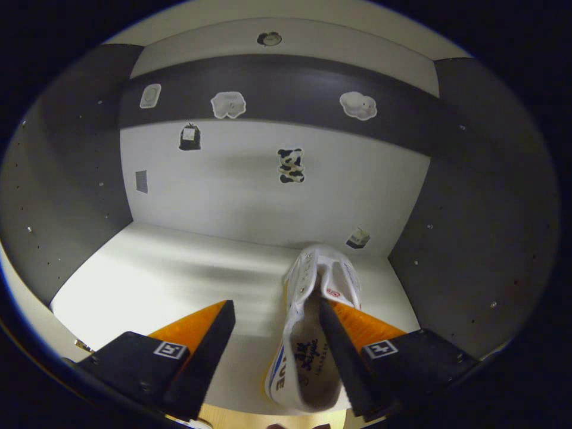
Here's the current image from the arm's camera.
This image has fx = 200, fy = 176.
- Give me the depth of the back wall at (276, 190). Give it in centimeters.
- 25.8 centimeters.
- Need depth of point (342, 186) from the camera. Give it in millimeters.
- 251 millimeters.
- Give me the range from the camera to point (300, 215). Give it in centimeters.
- 27.5 centimeters.
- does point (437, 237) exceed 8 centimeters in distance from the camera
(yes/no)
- Yes.
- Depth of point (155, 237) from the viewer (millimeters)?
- 263 millimeters.
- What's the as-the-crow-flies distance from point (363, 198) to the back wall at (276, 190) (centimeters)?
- 12.5 centimeters.
